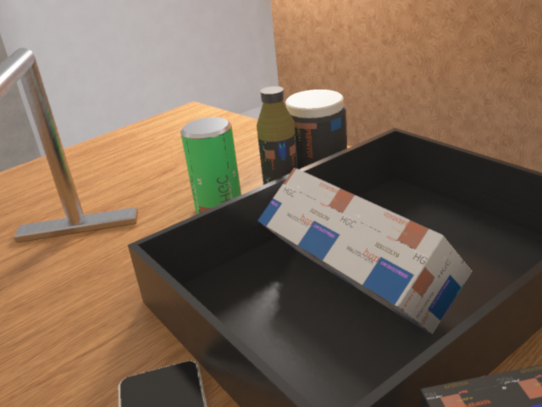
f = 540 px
How far away does the jar located at <318, 125> sit from the point where this was shot? I need it in inches. Tell me briefly.
=> The depth is 28.6 in.
How far apart, point to point, are the box located at <369, 248> and the jar located at <318, 125>? I need it in inches. Tell me briefly.
=> I'd say 11.3 in.
what depth is the bottle located at <275, 136> at
I need it in inches. Tell me briefly.
=> I'd say 27.5 in.
Please report the distance between the lens and the box located at <369, 248>. I need it in inches. Tell me briefly.
=> I'd estimate 19.0 in.
Depth estimate for the point at <101, 70>, please. I need it in inches. Tell me briefly.
=> Somewhere near 108.7 in.
Is the point at <300, 198> nearer than 10 in to the camera or not? Write 1 for yes and 0 for no.
=> 0
From the camera, how far is the point at <110, 181>? I need it in inches. Tell me briefly.
=> It's 33.9 in away.
